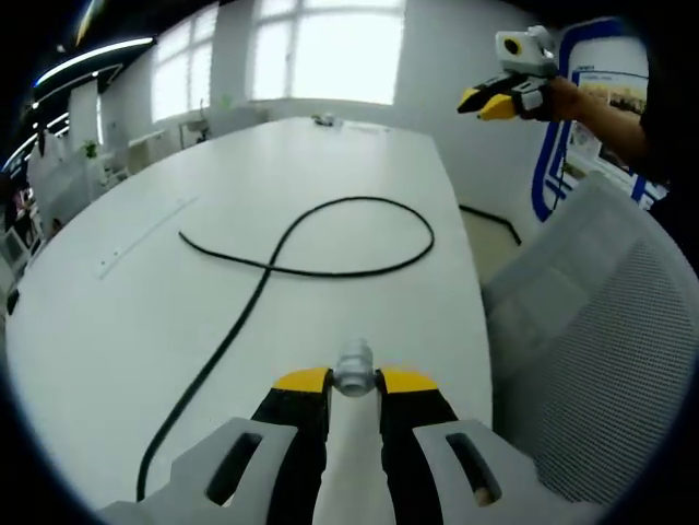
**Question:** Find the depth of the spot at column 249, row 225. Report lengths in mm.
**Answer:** Around 344 mm.

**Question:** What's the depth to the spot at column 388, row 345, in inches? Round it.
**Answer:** Around 9 in.

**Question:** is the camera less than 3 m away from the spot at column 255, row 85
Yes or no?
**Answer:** Yes.

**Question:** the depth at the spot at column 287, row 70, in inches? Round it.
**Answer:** Around 67 in.

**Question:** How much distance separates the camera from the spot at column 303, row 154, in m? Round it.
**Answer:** Around 0.68 m.

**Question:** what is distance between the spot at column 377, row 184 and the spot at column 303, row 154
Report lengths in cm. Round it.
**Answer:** Around 32 cm.

